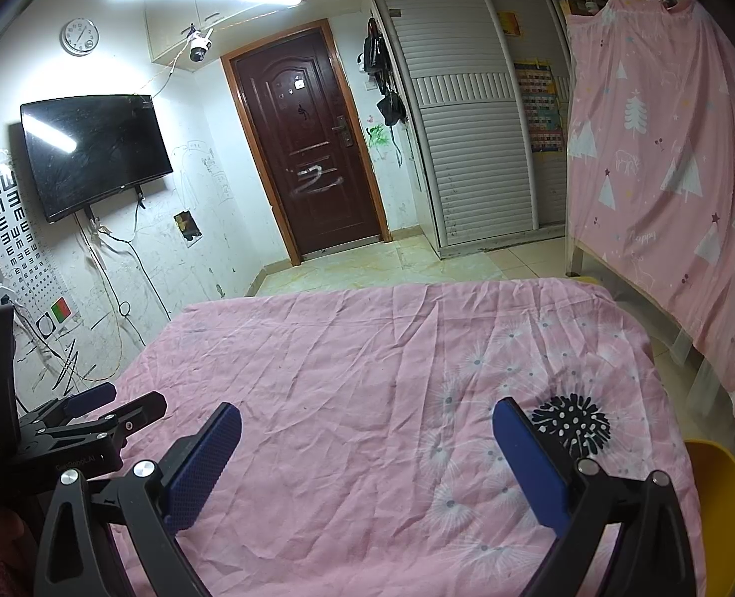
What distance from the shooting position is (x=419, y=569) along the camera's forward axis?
9.4 cm

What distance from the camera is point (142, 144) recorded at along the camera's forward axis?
44.46 inches

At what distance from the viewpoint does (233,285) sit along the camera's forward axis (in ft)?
6.907

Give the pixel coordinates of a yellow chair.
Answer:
[717, 507]

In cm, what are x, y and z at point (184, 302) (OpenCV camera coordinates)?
(-101.9, 0.9, 148.7)

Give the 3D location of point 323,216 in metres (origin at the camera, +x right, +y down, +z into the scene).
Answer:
(-0.376, -0.702, 2.534)

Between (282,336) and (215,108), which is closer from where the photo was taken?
(282,336)

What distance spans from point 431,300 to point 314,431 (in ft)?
0.511

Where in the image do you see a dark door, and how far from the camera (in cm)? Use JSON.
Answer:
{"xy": [308, 152], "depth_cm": 226.1}

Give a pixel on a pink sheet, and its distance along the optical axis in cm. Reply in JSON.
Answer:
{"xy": [363, 401], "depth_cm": 20.0}

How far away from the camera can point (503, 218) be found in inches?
75.69

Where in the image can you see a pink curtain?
(661,152)

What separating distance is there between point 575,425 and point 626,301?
5.136 ft

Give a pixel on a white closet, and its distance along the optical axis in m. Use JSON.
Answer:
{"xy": [473, 143], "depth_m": 1.671}

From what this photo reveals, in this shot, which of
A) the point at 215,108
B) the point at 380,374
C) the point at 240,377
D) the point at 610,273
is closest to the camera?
the point at 380,374

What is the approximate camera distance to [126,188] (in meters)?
1.039

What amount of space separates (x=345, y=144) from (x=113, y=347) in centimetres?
212.2

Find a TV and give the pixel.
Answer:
[94,152]

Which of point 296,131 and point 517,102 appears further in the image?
point 296,131

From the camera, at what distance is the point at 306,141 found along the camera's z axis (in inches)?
87.08

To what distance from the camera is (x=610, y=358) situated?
16.2cm

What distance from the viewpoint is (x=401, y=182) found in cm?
237.9

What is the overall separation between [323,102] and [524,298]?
8.003 feet
